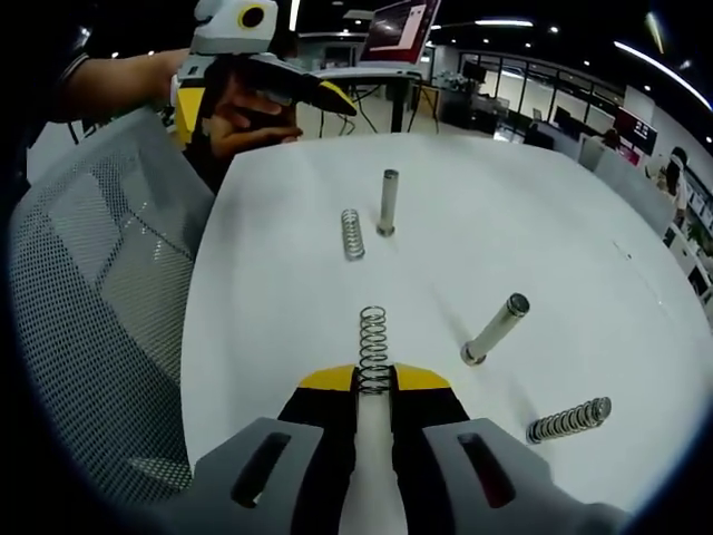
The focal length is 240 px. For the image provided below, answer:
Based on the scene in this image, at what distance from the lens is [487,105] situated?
349.0 centimetres

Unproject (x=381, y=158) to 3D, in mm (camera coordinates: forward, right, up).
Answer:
(352, 26, 170)

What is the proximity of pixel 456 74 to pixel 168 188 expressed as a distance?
17.470 ft

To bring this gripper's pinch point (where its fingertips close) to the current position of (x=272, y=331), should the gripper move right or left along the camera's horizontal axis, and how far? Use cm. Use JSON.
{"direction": "left", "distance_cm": 6.4}

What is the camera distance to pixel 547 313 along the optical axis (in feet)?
0.494

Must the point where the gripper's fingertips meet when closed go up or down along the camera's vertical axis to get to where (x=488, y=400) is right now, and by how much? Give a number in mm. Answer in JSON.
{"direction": "down", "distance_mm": 19}

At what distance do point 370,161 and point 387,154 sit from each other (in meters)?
0.047

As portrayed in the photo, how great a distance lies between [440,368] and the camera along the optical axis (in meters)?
0.127

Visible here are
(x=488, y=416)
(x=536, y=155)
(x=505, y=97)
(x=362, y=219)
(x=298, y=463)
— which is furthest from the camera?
(x=505, y=97)

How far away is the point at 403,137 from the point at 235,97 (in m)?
0.372

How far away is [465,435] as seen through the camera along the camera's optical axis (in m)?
0.050

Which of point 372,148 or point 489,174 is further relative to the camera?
point 372,148

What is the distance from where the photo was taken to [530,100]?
309.4cm

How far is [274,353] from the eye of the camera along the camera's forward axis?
13.0 cm

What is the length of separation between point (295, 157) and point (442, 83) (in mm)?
5128

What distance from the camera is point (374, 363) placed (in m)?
0.128

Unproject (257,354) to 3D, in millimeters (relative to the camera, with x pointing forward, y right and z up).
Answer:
(128, -66, -56)

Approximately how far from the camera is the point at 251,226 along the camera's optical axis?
0.718 feet

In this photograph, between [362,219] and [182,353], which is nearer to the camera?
[182,353]

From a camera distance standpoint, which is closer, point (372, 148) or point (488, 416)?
point (488, 416)

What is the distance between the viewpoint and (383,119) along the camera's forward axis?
320.1 cm

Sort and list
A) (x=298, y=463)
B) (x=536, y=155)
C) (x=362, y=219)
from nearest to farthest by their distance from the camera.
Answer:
(x=298, y=463) → (x=362, y=219) → (x=536, y=155)

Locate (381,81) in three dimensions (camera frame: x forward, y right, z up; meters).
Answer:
(0.415, 0.037, 0.412)

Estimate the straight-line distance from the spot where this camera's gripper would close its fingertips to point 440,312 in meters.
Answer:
0.063

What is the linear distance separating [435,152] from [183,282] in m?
0.439

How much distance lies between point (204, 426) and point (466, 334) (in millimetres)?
176

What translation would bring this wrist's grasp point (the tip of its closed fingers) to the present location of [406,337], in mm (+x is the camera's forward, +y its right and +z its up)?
(17, 22, 16)
